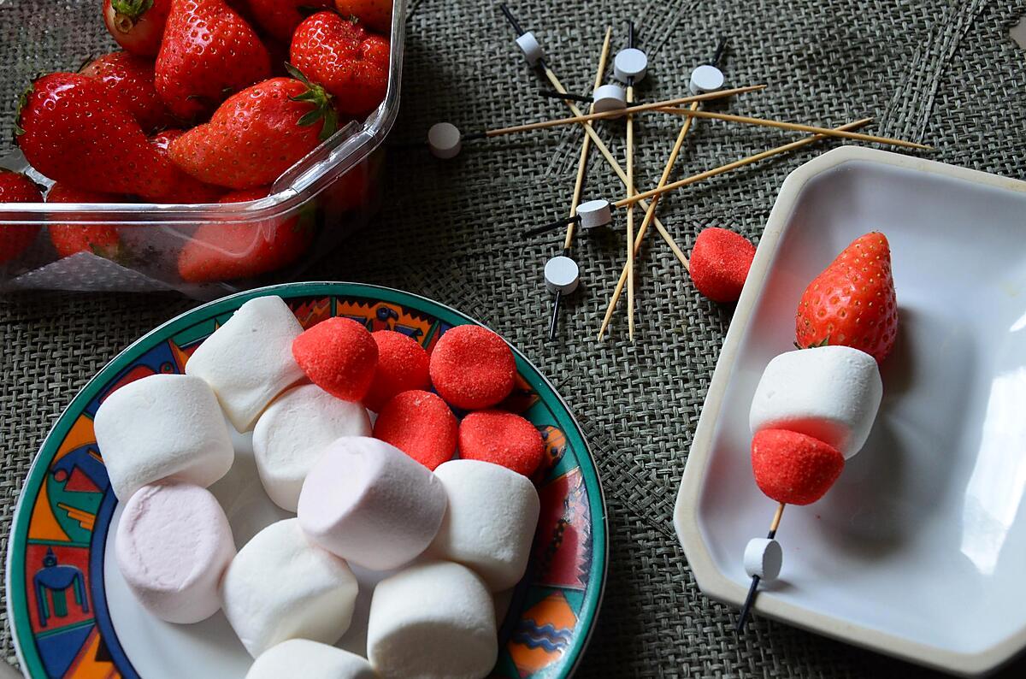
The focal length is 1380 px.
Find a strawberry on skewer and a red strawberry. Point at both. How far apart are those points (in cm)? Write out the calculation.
Strawberry on skewer: at (820, 392), depth ≈ 30.4 cm
Red strawberry: at (256, 133), depth ≈ 32.1 cm
Offset in the image plane ≈ 14.1 cm
Depth offset = 32.1 − 30.4 = 1.7 cm
Total distance = √(offset in the image plane² + depth offset²) = √(14.1² + 1.7²) = 14.2 cm
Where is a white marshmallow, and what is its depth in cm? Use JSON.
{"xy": [370, 504], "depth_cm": 28.7}
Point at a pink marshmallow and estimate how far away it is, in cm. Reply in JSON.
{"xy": [174, 550], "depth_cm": 29.4}
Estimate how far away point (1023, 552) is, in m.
0.306
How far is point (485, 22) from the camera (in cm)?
39.5
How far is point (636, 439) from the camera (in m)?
0.343
